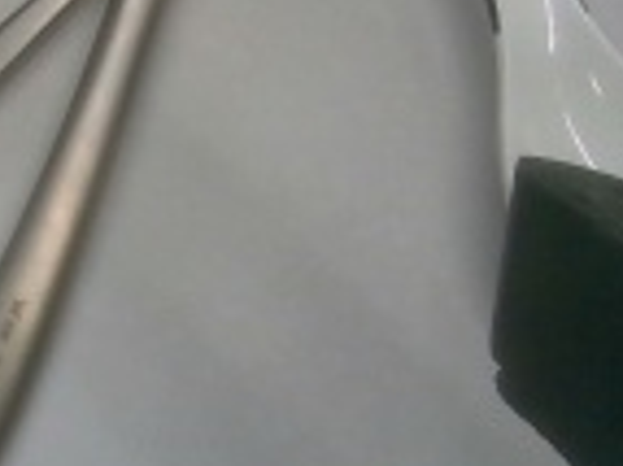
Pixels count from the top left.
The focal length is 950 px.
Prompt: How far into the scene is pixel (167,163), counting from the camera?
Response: 18.3 cm

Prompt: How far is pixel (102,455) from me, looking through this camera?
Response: 16.9 cm

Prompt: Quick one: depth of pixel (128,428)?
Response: 17.1 cm

